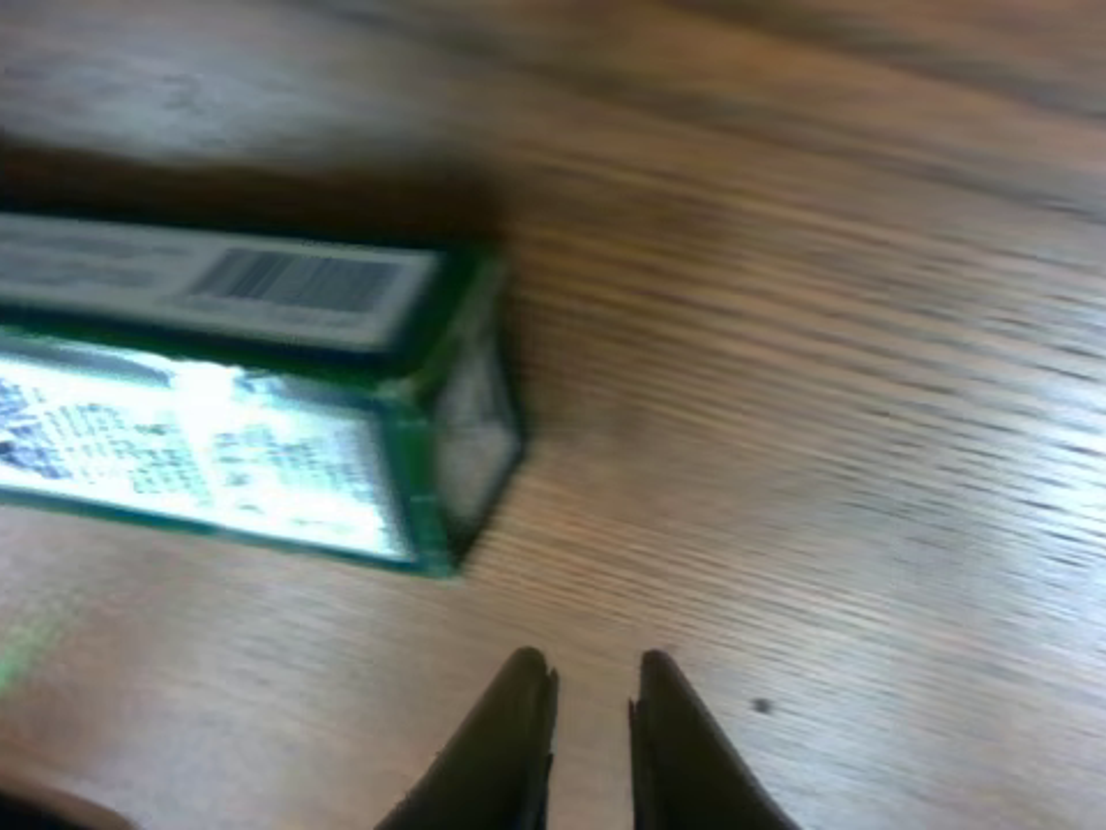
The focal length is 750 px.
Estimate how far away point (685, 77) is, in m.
0.075
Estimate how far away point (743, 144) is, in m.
0.077
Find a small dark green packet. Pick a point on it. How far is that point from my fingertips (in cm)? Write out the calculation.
Where the fingertips would meet: pixel (586, 687), depth ~ 9.5 cm
Small dark green packet: pixel (208, 381), depth ~ 8.0 cm
Forward = object depth - fingertip depth = 8.0 - 9.5 = -1.5 cm
Right of the fingertips ~ -4.1 cm
Down from the fingertips ~ -3.8 cm
Straight-line distance = sqrt(forward**2 + right**2 + down**2) = sqrt((-1.5)**2 + (-4.1)**2 + (-3.8)**2) = 5.8 cm
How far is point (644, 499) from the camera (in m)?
0.111
